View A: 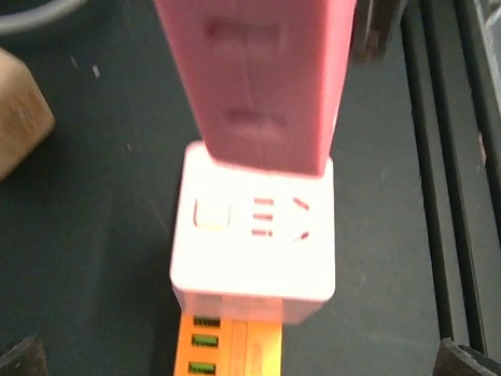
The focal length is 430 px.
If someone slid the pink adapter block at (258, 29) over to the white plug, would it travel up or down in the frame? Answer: Down.
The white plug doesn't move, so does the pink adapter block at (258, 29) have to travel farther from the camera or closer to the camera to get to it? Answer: Farther.
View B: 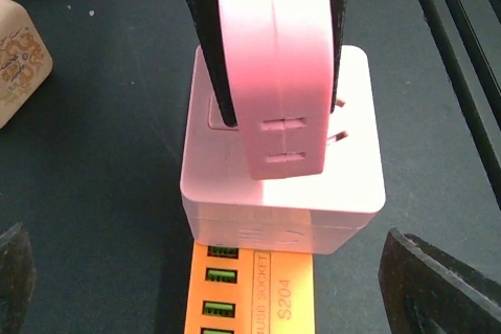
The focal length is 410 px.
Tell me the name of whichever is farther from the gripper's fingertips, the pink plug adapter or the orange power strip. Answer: The orange power strip.
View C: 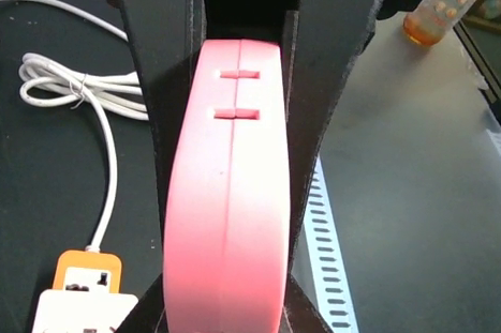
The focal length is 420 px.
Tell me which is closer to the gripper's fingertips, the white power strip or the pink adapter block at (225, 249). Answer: The pink adapter block.
